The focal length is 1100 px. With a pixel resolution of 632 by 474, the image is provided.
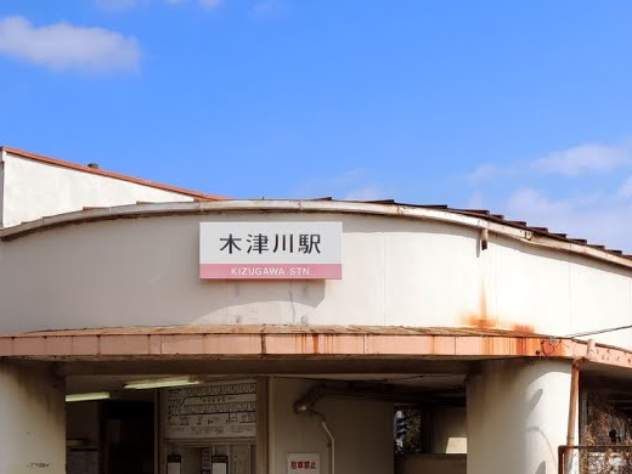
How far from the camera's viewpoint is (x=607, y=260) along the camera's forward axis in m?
13.9

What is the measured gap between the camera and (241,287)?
1112 cm

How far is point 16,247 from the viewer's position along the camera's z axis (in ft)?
40.6

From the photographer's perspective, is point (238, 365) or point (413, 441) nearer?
point (238, 365)

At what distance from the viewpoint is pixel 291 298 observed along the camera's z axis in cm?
1107

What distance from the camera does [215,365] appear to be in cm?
1148

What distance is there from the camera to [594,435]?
1205 cm

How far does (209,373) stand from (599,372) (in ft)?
15.1

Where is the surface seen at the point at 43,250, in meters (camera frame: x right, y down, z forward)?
(-3.01, 0.15, 12.01)

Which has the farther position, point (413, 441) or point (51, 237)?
point (413, 441)

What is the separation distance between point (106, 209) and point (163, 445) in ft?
11.9

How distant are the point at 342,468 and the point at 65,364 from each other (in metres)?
3.68

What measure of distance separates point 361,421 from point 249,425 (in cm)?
168

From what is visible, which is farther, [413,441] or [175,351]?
[413,441]

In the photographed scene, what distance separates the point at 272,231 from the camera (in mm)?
11117

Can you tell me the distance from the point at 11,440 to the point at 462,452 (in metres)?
6.94

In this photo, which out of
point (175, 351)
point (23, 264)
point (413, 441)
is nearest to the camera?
point (175, 351)

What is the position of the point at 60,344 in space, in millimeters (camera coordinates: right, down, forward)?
(-2460, 1030, 10438)

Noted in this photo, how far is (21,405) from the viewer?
37.2 ft

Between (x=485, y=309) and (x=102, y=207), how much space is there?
14.6 ft

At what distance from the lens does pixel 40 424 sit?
11.5 m

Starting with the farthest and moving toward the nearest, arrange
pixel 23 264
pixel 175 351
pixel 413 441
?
1. pixel 413 441
2. pixel 23 264
3. pixel 175 351

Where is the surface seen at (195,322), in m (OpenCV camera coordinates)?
(-1.22, 0.86, 11.08)
